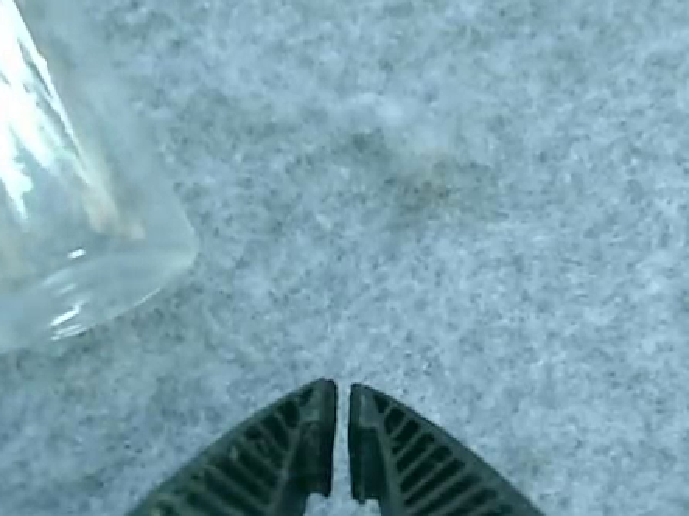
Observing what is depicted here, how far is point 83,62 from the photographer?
14.6cm

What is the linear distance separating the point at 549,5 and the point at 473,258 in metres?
0.057

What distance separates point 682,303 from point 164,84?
4.48 inches

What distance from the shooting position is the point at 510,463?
13.2 cm

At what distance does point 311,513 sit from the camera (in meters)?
0.132

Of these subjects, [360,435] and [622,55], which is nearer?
[360,435]

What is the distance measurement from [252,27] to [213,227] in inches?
1.70

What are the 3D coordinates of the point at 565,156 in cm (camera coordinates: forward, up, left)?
(14.2, 2.1, -4.5)

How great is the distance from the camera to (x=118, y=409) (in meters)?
0.137

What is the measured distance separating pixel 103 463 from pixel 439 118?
0.309ft

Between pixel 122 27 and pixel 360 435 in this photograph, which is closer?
pixel 360 435

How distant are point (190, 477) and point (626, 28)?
4.81 inches

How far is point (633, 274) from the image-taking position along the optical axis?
0.450 ft

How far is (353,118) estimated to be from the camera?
0.145 metres

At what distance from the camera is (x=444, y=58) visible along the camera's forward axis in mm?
146

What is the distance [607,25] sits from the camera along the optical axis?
5.74 inches

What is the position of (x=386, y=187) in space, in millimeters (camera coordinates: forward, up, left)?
(142, 14, -9)

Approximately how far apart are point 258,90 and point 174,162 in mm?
23

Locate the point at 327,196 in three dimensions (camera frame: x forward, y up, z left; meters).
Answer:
(0.142, 0.012, 0.003)

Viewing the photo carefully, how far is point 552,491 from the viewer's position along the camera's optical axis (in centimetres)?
13.1
